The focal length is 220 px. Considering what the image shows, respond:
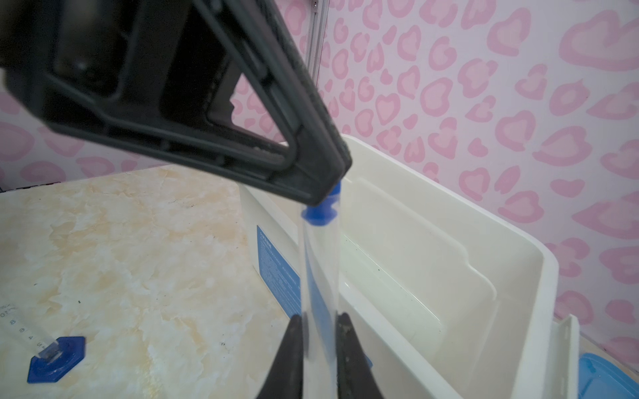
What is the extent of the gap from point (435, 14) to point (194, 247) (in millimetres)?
624

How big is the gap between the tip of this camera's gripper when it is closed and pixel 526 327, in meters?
0.171

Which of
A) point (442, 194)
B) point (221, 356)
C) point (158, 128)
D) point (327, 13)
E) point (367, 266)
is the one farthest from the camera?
point (327, 13)

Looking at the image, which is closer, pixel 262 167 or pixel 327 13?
pixel 262 167

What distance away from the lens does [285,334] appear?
80 mm

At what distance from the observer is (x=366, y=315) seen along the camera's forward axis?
0.147m

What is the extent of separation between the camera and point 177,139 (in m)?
0.061

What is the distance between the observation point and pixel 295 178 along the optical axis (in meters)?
0.066

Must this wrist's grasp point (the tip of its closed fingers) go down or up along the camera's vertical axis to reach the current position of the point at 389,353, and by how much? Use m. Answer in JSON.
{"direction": "down", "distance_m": 0.037}

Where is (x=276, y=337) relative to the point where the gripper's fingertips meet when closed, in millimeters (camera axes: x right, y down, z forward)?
(-53, 115, 193)

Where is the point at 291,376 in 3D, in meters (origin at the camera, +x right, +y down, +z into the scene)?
(-0.007, 0.047, 0.063)

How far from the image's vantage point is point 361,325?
5.90 inches

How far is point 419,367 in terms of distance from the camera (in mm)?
127

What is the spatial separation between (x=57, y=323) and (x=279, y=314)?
10.01 inches

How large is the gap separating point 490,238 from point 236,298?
1.127ft

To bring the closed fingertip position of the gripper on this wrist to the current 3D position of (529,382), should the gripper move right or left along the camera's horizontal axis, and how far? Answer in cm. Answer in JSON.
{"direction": "right", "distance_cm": 12.5}

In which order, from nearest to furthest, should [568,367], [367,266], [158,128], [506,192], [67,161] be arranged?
1. [158,128]
2. [568,367]
3. [367,266]
4. [506,192]
5. [67,161]

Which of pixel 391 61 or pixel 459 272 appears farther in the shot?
pixel 391 61

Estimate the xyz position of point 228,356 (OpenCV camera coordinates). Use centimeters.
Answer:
(-10.5, 17.3, 26.3)

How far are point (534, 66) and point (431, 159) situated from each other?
0.709 feet

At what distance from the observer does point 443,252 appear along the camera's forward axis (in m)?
0.319

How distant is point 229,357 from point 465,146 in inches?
21.35

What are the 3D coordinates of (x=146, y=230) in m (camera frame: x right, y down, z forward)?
(-0.291, 0.048, 0.380)

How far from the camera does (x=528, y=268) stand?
24.0 centimetres

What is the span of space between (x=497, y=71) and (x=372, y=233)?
0.358 metres

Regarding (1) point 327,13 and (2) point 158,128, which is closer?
(2) point 158,128

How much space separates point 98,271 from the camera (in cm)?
31.1
